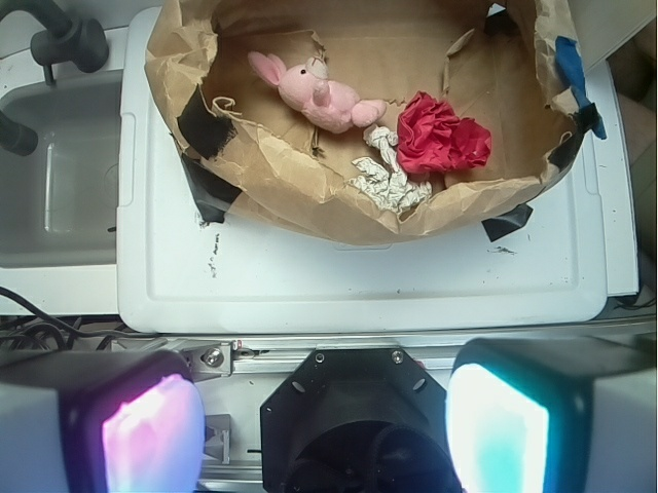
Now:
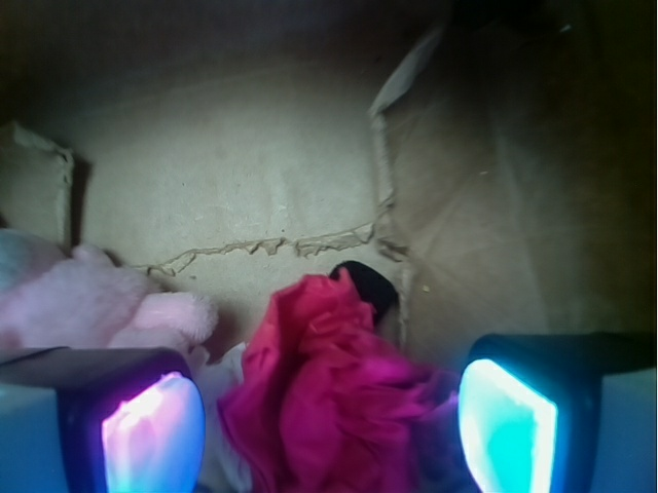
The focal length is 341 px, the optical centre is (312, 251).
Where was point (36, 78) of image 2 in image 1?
[308, 17]
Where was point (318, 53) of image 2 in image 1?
[427, 34]
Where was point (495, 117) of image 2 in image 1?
[495, 72]
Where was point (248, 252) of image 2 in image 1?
[388, 103]
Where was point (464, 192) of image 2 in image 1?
[478, 98]
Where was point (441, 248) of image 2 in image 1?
[465, 116]
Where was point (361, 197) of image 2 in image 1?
[436, 92]
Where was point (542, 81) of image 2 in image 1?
[515, 59]
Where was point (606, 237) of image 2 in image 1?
[532, 121]
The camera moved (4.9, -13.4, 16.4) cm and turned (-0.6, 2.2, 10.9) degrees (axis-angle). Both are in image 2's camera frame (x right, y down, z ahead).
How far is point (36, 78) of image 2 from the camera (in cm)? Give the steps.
In image 1: (308, 17)
Lens distortion: too large to triangulate
Depth by eye ≈ 11.3 cm
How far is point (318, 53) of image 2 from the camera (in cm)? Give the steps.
In image 1: (427, 34)
Lens distortion: too large to triangulate
Depth by eye ≈ 11.8 cm
